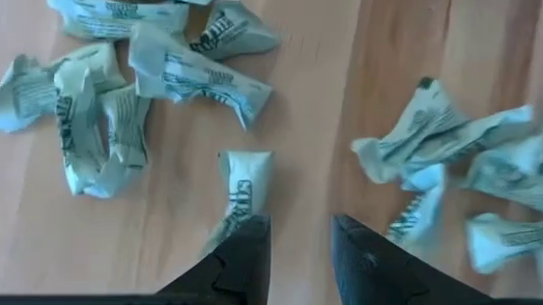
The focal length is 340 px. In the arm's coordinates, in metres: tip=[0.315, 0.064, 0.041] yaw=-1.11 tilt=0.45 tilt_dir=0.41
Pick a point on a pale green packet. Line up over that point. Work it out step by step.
Pale green packet: at (236, 34)
Where the gripper would land: (295, 224)
Offset right in the image ≈ -0.026 m
Offset up in the image ≈ 0.084 m
Image right, in the arm's axes = (cos(yaw), sin(yaw)) = (cos(-1.11), sin(-1.11)) = (0.445, -0.896)
Image up, in the arm's axes = (-sin(yaw), cos(yaw)) = (0.896, 0.445)
Move = offset right × image right + offset up × image up = -0.026 × (0.445, -0.896) + 0.084 × (0.896, 0.445) = (0.064, 0.061) m
Target = tip + move = (0.315, 0.064) + (0.064, 0.061) = (0.379, 0.125) m
Distance to move = √(0.064² + 0.061²) = 0.088 m
Lined up to begin with (within 0.02 m)? 0.088 ≥ 0.02, so no
